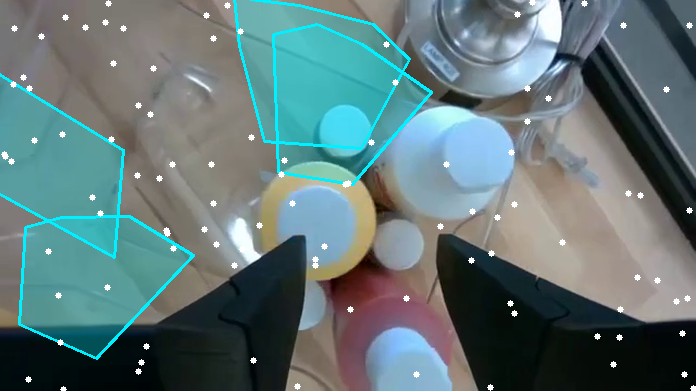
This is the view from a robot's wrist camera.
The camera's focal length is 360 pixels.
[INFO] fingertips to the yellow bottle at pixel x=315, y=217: 4.8 cm
